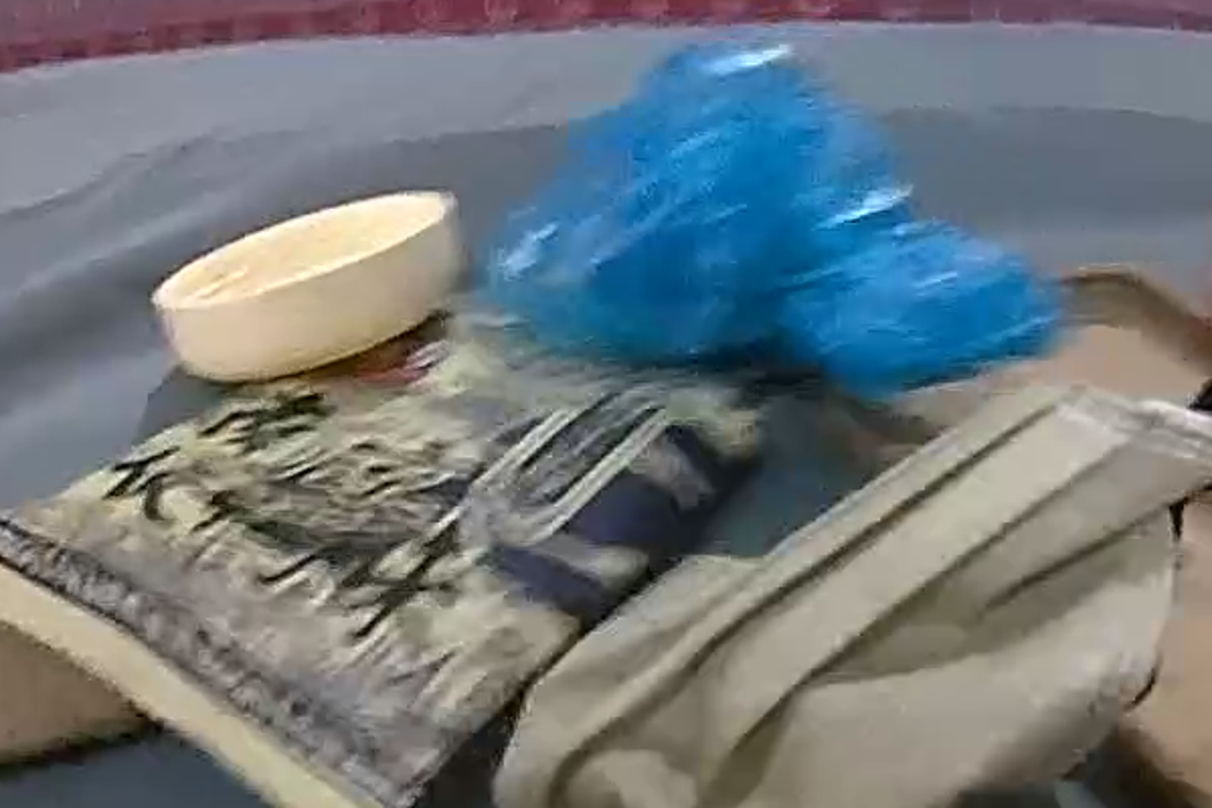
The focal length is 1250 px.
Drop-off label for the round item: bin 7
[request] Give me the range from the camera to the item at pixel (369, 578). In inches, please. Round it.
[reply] 6
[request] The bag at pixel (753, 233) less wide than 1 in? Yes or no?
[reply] No.
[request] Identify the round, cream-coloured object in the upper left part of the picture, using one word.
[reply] Lid
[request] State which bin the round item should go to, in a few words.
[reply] Bin 7
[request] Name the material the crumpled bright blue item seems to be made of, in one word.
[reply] Plastic
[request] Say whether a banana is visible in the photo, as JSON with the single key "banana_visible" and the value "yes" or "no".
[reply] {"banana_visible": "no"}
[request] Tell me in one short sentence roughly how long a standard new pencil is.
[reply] A standard new pencil is about 19 centimetres long.
